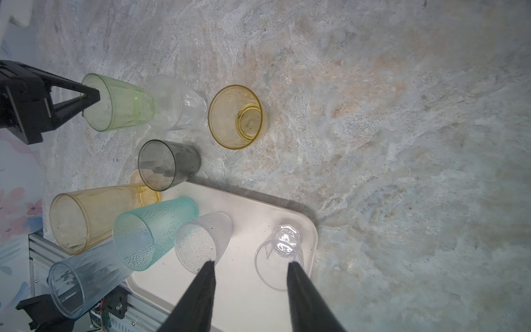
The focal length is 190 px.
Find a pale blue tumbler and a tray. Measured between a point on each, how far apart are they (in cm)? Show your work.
Pale blue tumbler: pixel (146, 227), depth ~ 25.0 cm
Tray: pixel (251, 307), depth ~ 34.3 cm
Offset in the image plane ~ 21.7 cm
Depth offset = 34.3 - 25.0 = 9.3 cm
Straight-line distance = sqrt(offset in the image plane**2 + depth offset**2) = sqrt(21.7**2 + 9.3**2) = 23.6 cm
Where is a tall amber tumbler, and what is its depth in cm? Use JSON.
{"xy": [83, 211], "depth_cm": 25.3}
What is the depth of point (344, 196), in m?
0.277
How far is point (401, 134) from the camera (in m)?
0.247
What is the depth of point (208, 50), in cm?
32.6
